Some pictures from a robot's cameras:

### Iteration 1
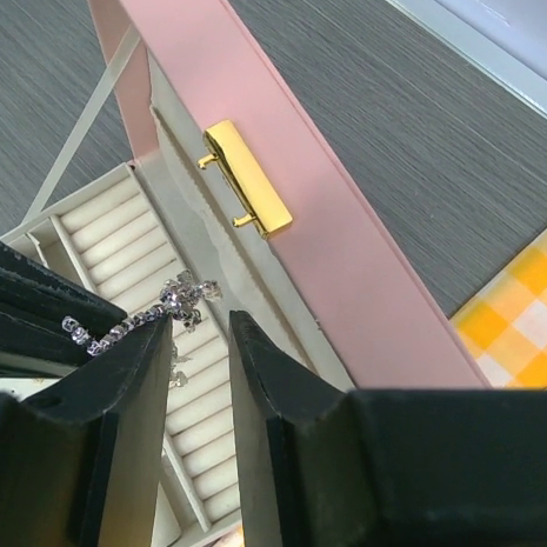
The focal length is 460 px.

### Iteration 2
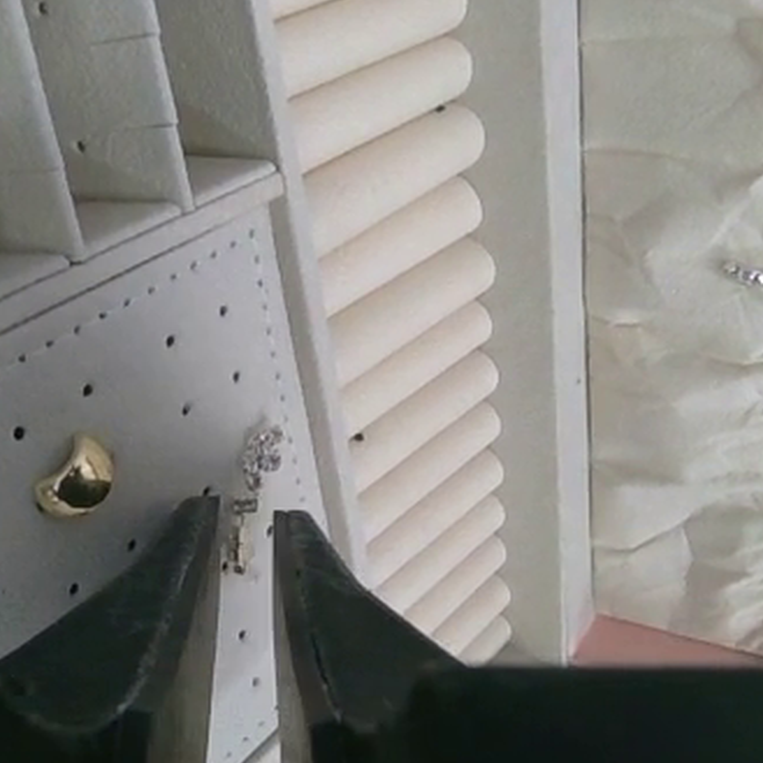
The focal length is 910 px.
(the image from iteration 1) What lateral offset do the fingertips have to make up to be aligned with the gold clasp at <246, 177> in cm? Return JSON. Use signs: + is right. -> {"right_cm": 1.2}
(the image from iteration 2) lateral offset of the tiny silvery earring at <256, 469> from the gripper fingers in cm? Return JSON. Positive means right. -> {"right_cm": 0.3}
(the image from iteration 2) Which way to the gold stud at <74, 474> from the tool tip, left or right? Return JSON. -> {"result": "left"}
